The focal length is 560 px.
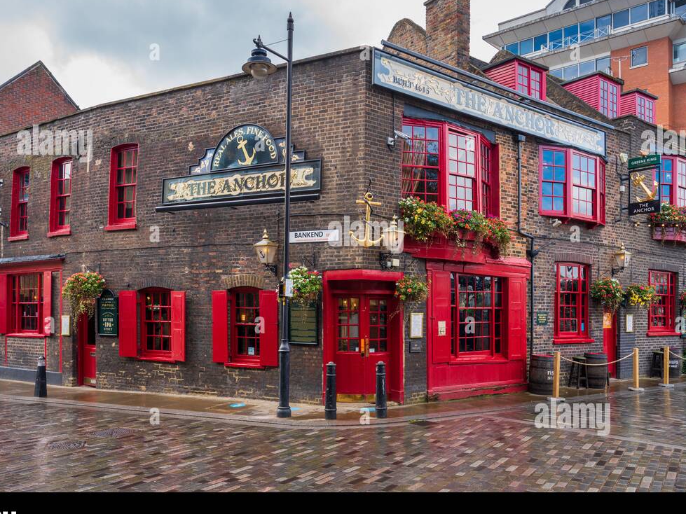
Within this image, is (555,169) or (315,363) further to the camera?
(555,169)

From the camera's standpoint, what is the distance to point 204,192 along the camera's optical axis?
43.4 feet

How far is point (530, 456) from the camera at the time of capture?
7563 millimetres

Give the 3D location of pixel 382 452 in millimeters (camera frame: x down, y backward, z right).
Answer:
(2754, -7846, 557)

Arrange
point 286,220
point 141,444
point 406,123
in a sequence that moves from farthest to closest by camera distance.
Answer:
point 406,123 > point 286,220 > point 141,444

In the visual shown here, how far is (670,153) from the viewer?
18.0m

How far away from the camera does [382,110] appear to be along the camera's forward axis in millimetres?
11772

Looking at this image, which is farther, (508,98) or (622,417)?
(508,98)

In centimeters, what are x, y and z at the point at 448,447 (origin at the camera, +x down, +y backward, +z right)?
(279, -811, 154)

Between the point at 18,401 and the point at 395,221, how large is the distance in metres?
9.34

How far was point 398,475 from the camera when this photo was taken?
6.75 m

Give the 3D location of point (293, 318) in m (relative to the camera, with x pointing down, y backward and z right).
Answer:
(1.30, -11.74, -1.03)

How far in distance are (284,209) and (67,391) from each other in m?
7.90

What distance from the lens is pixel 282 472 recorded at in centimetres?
690

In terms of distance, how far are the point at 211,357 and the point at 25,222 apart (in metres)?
8.48

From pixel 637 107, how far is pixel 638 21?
86.1ft

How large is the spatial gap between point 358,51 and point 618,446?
8705mm

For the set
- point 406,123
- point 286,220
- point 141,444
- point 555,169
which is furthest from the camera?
point 555,169

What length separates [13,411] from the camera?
11.5 meters

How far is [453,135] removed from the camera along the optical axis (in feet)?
42.3

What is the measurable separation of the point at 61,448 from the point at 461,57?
12592 mm

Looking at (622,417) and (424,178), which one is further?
(424,178)

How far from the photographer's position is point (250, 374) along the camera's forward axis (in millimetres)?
12405
